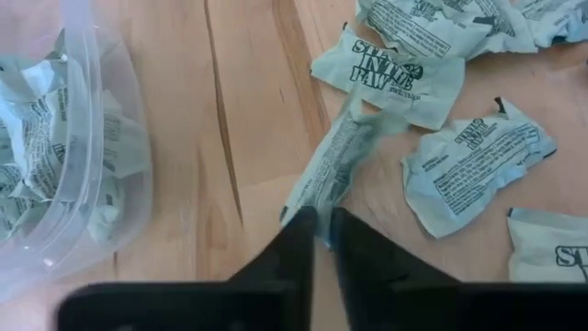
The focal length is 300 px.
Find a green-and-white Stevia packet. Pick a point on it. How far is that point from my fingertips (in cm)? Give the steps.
Where the fingertips would meet: at (324, 221), depth: about 11.0 cm
Green-and-white Stevia packet: at (411, 86), depth: about 11.4 cm
Forward = object depth - fingertip depth = 11.4 - 11.0 = 0.4 cm
Right of the fingertips: about 3.4 cm
Down from the fingertips: about -5.1 cm
Distance = sqrt(forward^2 + right^2 + down^2) = sqrt(0.4^2 + 3.4^2 + (-5.1)^2) = 6.1 cm
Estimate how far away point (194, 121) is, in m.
0.133
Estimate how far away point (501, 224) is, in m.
0.100
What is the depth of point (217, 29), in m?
0.147
